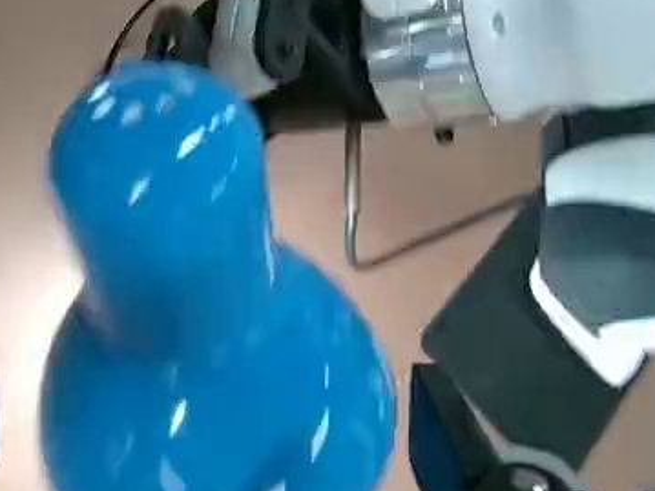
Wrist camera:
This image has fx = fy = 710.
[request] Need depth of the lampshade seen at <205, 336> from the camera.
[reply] Looks like 5.9 inches.
